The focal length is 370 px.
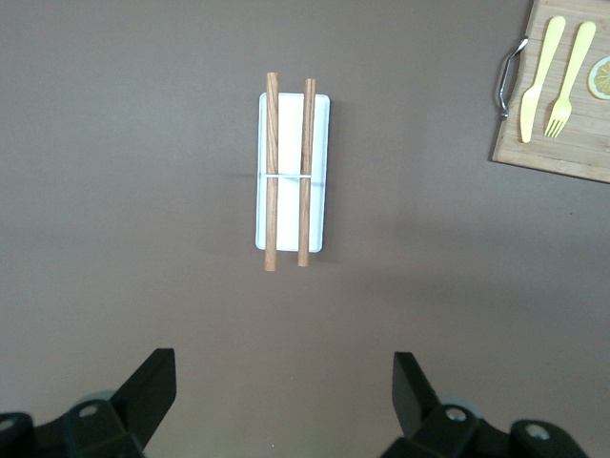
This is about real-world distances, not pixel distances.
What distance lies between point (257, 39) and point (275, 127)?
195 mm

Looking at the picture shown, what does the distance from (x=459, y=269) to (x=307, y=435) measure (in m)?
0.395

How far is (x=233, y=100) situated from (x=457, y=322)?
506 mm

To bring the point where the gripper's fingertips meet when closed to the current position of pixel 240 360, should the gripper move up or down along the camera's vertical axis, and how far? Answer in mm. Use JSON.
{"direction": "down", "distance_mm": 157}

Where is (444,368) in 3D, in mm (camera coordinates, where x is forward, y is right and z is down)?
(628, 233, 232)

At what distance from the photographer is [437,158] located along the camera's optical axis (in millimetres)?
571

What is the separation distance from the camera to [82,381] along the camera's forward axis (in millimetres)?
651

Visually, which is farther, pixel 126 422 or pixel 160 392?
pixel 160 392

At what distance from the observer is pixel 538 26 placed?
1.726ft

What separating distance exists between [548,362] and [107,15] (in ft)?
2.940

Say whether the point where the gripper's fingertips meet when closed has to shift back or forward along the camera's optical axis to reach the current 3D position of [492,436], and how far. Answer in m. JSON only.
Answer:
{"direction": "back", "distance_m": 0.060}

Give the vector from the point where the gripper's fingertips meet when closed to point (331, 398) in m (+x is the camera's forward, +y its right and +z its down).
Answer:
(0.479, 0.051, 0.226)

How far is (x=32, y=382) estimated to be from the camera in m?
0.654

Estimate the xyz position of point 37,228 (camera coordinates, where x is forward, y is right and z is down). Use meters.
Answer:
(0.607, -0.448, -0.008)

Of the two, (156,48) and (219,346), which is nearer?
(156,48)

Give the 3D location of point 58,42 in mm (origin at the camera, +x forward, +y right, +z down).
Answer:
(558, -380, -290)

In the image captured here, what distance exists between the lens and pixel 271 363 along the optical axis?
635 mm

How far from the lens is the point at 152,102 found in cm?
56.9

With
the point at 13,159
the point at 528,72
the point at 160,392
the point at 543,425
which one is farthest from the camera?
the point at 13,159

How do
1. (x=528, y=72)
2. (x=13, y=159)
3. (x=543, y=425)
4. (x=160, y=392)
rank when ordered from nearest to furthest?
(x=543, y=425)
(x=160, y=392)
(x=528, y=72)
(x=13, y=159)

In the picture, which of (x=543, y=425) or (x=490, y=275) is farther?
(x=490, y=275)

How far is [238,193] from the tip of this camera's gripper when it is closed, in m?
0.454

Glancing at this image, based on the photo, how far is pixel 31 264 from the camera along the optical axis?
0.618 metres

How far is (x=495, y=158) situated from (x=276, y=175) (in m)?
0.345

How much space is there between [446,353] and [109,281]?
1.912 ft

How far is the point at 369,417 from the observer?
2.123ft

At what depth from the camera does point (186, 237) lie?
1.979ft
